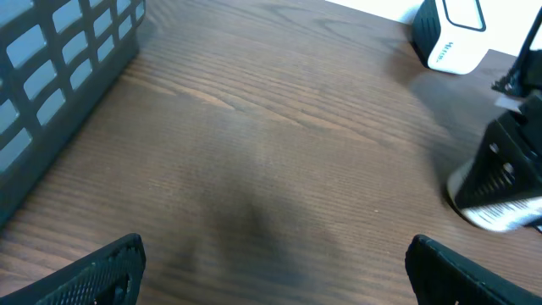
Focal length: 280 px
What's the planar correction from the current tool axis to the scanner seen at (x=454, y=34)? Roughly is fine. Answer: It's 26 cm right and 5 cm up.
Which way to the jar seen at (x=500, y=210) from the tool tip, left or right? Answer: Going by the photo, right.
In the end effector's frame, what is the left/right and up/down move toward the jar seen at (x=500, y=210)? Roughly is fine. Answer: Move 19 cm right and 7 cm down.
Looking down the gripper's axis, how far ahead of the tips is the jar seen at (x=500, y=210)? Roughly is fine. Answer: Approx. 11 cm.
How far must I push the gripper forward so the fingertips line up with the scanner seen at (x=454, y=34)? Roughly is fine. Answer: It's 36 cm.
